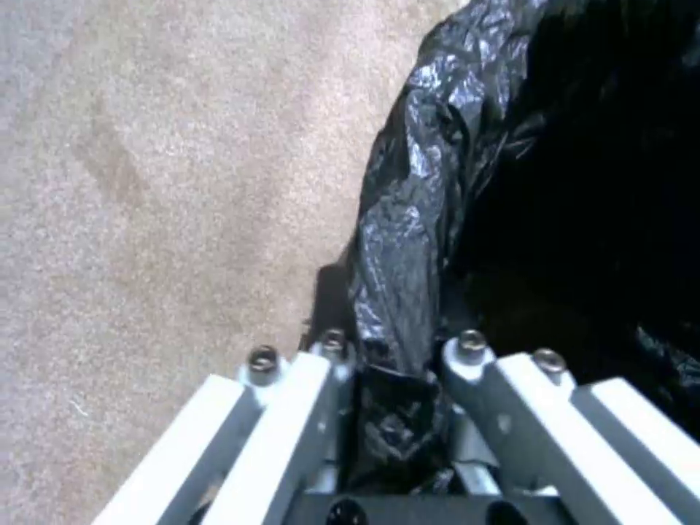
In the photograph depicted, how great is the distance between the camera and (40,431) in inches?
10.80

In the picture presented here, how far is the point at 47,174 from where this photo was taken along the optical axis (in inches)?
12.25

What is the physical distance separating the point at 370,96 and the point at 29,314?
1.184 feet

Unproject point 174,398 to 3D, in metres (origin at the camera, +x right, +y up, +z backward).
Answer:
(-0.150, -0.088, -0.303)

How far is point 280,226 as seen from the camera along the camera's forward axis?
357 millimetres

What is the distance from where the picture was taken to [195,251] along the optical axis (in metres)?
0.33

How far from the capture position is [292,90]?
1.287ft

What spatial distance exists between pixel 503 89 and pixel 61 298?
0.35m

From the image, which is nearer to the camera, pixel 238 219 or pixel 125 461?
pixel 125 461

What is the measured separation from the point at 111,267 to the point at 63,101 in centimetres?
12.9

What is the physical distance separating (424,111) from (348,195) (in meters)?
0.27

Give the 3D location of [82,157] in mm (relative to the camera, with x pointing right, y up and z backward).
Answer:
(-244, 71, -322)

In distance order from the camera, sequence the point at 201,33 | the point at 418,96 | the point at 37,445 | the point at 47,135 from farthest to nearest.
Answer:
the point at 201,33, the point at 47,135, the point at 37,445, the point at 418,96

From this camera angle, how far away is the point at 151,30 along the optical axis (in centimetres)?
36.2

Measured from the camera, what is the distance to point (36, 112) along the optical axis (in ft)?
1.04

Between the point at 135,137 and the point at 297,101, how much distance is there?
0.535 ft

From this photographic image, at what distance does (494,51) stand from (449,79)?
23mm

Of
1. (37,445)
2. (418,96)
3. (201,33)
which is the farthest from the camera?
(201,33)

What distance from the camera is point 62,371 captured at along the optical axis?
286mm

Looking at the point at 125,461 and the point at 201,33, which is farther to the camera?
the point at 201,33

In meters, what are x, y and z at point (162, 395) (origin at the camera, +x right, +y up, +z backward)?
(-0.159, -0.086, -0.301)

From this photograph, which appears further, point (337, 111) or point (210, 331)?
point (337, 111)

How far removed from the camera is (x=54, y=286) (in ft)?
0.97
